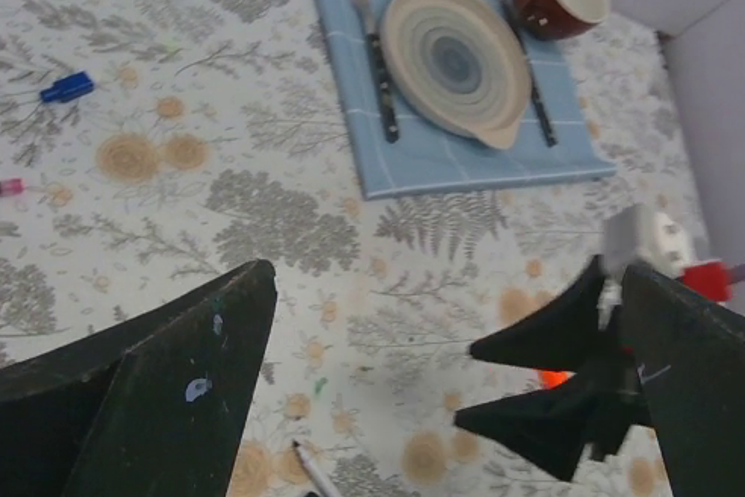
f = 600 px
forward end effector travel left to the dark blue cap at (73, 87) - 10 inches
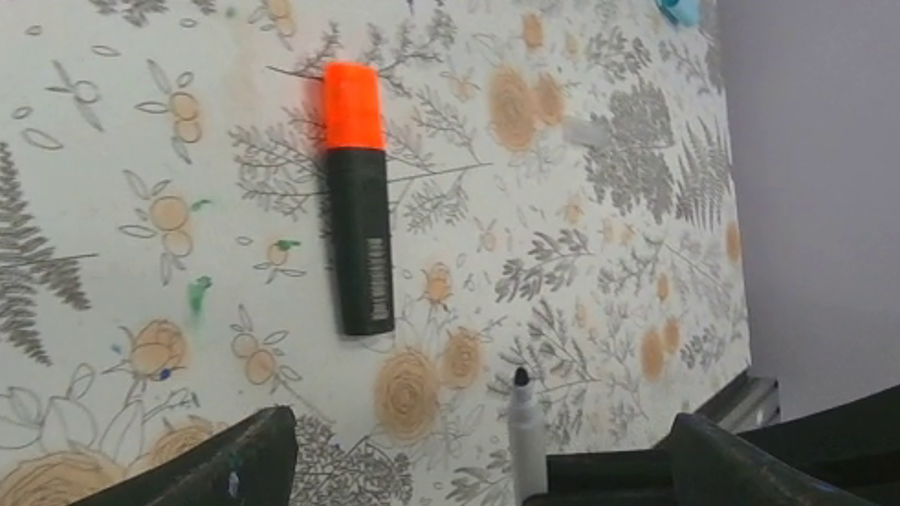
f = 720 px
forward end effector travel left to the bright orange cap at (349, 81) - 7 inches
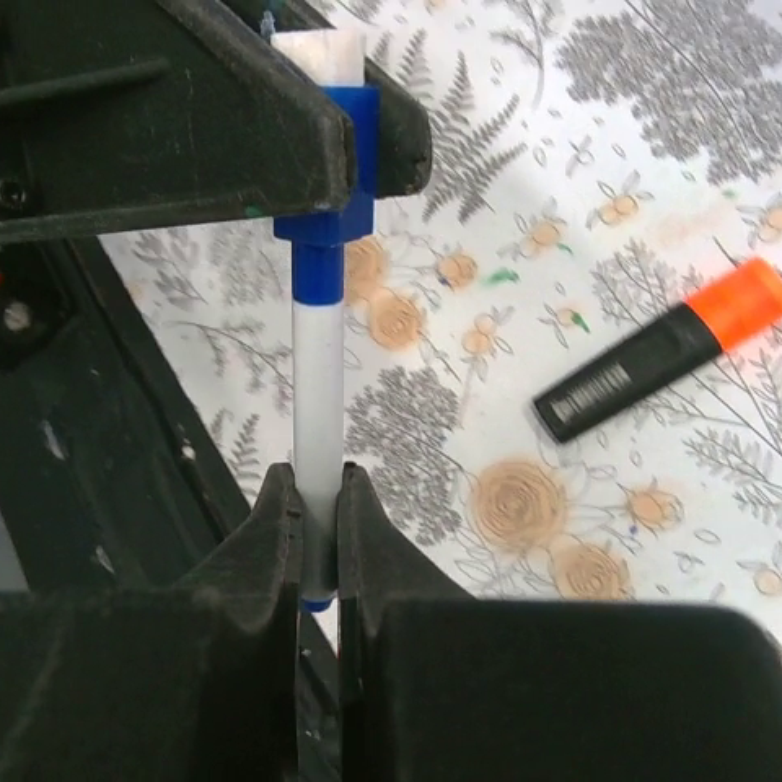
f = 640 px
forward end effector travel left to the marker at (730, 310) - 4 inches
